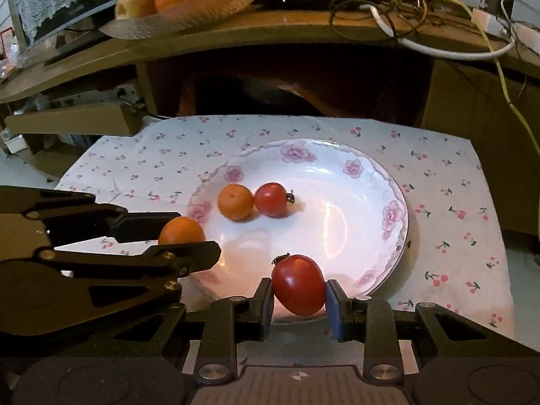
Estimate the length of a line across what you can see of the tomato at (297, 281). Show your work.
Actual span ≈ 3.2 cm
Opposite edges: (297, 254), (299, 316)
Apparent span = √((299 - 297)² + (316 - 254)²) = 62 px
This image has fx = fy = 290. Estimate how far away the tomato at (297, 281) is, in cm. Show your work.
Distance = focal length · actual span / apparent span = 290 · 3.2 / 62 = 15.0 cm
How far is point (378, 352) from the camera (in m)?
0.066
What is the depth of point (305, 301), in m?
0.142
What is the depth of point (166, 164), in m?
0.332
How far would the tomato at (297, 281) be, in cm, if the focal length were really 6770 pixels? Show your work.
Distance = focal length · actual span / apparent span = 6770 · 3.2 / 62 = 349.4 cm
